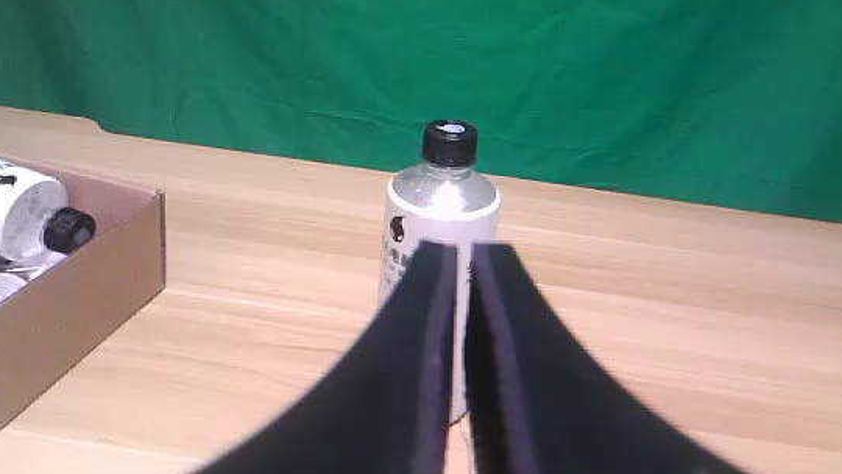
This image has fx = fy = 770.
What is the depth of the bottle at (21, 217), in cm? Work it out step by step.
Real size ≈ 6.0 cm
Edge pixels: (8, 259), (37, 172)
Apparent size = √((37 - 8)² + (259 - 172)²) = 92 px
Distance from the camera = focal length · real size / apparent size = 770 · 6.0 / 92 = 50.2 cm
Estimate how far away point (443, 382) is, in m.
0.084
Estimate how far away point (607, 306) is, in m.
0.613
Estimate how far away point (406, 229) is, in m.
0.419
